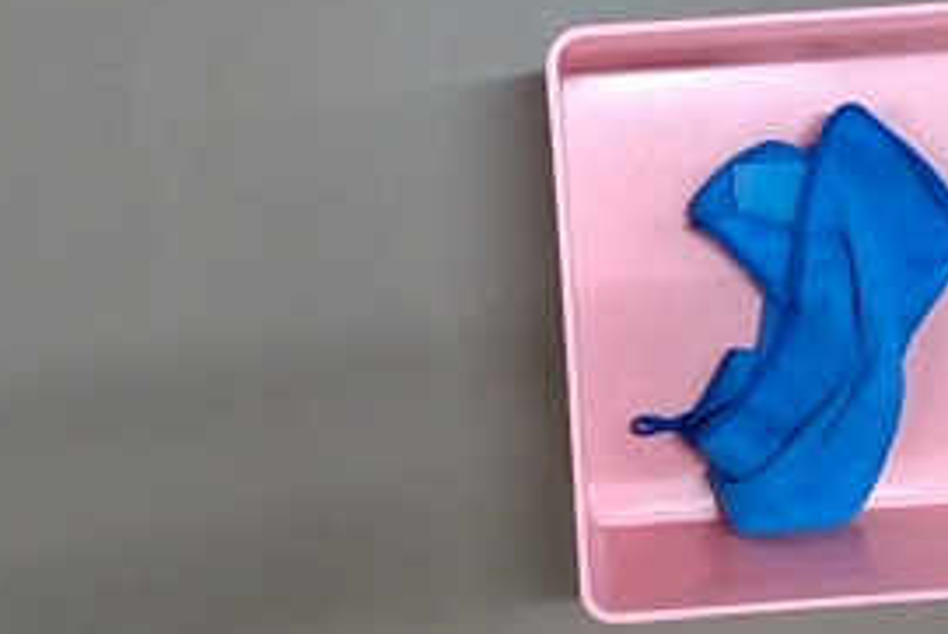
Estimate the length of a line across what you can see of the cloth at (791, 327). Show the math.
Actual size ~ 17.8 cm
Endpoints: (715, 485), (887, 129)
Size in pixels = sqrt((887 - 715)**2 + (485 - 129)**2) = 395 px
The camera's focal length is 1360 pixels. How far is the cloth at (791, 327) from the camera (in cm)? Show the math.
Depth = focal length * actual size / size in pixels = 1360 * 17.8 / 395 = 61.3 cm
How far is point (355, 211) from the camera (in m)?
0.63
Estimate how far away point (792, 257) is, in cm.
61.2
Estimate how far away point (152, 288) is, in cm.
63.8
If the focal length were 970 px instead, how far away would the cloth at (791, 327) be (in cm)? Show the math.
Depth = focal length * actual size / size in pixels = 970 * 17.8 / 395 = 43.7 cm
